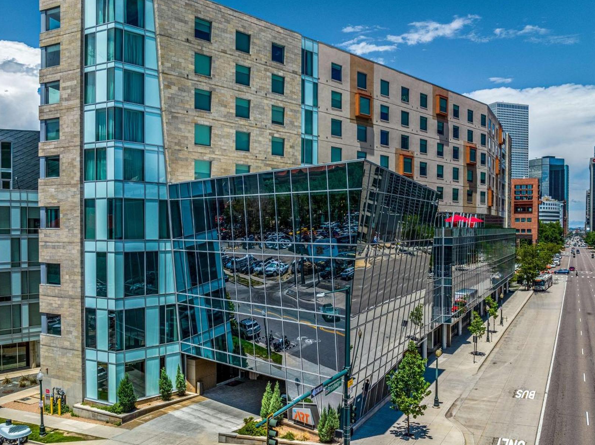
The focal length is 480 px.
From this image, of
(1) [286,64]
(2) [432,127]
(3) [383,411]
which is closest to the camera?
(3) [383,411]

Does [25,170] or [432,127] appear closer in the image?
[25,170]

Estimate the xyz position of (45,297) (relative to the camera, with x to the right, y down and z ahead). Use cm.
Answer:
(-1905, 572, 3672)

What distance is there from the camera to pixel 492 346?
50941mm

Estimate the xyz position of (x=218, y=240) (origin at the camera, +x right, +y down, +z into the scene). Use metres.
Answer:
(-5.58, 1.27, 34.31)

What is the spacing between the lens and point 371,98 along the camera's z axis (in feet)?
165

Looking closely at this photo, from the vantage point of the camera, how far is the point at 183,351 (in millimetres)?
37323

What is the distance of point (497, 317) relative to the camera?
65766 mm

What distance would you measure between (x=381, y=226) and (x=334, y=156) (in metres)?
19.0

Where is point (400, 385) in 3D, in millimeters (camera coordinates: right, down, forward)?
(6165, 9704, 28422)

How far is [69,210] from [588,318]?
64724 millimetres

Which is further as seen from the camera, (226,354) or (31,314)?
(31,314)

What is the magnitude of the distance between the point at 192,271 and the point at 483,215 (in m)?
48.9

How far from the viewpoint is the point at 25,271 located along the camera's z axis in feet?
154

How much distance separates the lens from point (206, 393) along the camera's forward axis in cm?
3768

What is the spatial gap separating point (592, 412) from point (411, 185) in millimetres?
19301

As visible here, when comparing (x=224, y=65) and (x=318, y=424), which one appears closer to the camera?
(x=318, y=424)

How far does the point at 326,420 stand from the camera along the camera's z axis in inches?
1082

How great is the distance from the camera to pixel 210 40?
124 feet

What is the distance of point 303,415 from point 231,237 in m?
12.6

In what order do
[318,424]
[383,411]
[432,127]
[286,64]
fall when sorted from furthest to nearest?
1. [432,127]
2. [286,64]
3. [383,411]
4. [318,424]

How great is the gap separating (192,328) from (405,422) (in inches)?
666

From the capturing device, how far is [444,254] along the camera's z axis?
159 ft
